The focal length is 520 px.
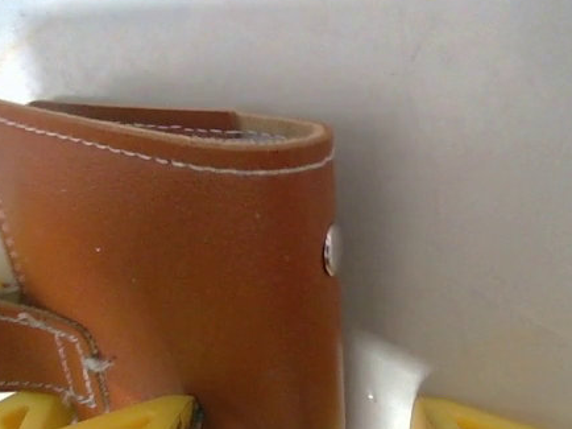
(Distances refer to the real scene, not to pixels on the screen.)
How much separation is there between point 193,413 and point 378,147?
5.5 centimetres

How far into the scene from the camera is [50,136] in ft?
0.27

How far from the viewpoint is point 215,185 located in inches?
2.68

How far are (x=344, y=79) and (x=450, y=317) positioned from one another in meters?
0.04

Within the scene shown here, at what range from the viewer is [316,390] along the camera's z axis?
78 mm

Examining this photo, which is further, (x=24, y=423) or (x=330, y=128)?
(x=24, y=423)

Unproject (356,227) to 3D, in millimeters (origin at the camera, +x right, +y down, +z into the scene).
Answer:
(11, 2, 84)

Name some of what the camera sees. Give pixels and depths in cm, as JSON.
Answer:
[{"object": "matching stud", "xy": [331, 250], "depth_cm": 7.2}]

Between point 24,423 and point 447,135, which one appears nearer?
point 447,135

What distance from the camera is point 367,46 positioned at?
0.241 ft

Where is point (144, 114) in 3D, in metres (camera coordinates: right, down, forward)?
(-0.025, -0.018, 0.093)

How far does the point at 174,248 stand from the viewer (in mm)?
76

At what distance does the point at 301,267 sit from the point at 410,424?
1.71 inches

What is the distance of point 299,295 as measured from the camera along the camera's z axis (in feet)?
0.23

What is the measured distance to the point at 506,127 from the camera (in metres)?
0.07

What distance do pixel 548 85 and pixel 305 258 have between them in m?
0.04

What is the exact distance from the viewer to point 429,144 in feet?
0.24
